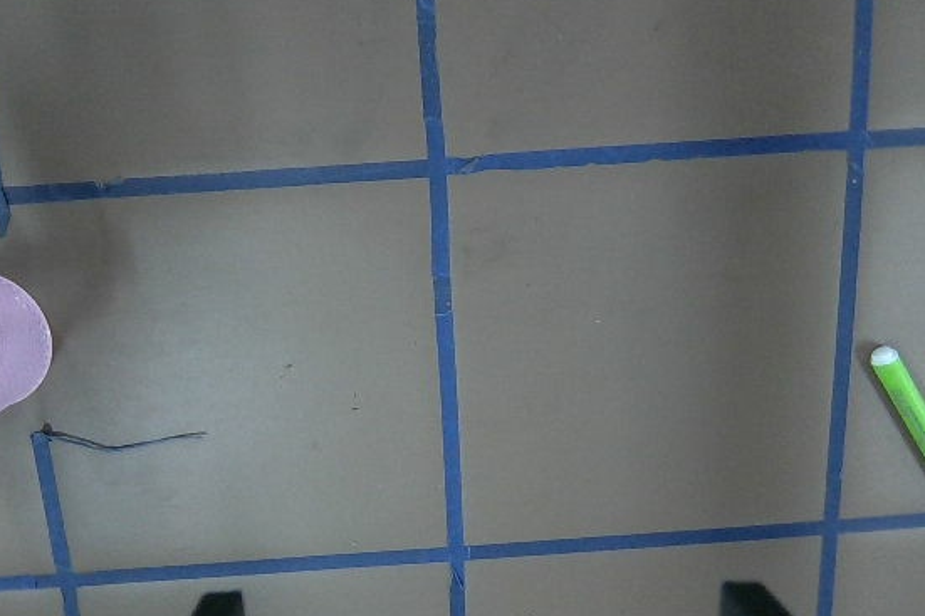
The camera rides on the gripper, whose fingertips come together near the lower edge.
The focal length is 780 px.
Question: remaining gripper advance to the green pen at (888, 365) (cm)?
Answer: 30.0

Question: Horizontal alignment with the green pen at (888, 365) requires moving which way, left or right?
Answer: right

